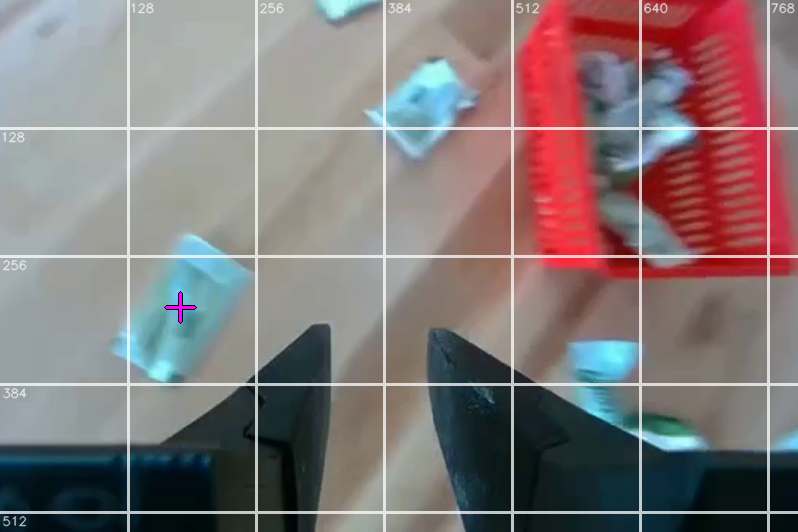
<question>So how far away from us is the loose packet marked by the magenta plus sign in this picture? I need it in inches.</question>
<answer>8.5</answer>
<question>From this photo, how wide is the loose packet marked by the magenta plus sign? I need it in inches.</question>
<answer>1.4</answer>
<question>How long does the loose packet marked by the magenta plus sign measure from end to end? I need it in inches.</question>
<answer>2.5</answer>
